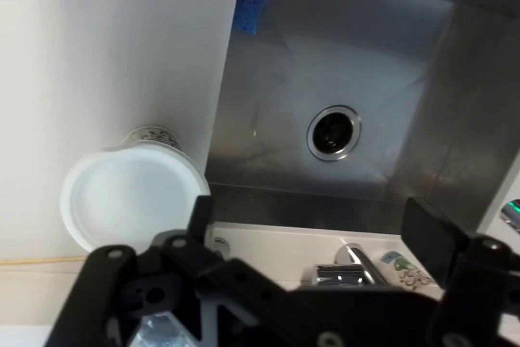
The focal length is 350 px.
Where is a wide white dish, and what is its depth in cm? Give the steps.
Location: (133, 193)
Opposite edges: (60, 215), (206, 184)
Span in the image = √((206 - 60)² + (215 - 184)²) = 149 px
Actual span ≈ 15.2 cm
Distance = focal length × actual span / span in the image = 350 × 15.2 / 149 = 35.7 cm
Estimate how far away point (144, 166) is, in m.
0.358
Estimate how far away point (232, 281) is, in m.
0.090
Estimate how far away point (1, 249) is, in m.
0.503
